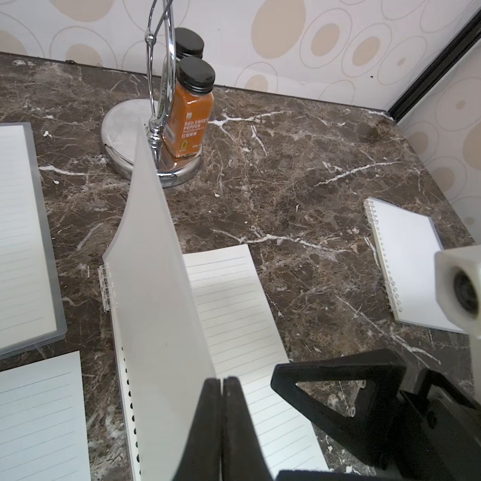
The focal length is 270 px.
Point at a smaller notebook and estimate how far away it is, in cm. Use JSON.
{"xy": [405, 234], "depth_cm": 47.7}
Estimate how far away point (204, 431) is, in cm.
7.0
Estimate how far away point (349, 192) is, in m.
0.493
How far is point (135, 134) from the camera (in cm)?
37.1
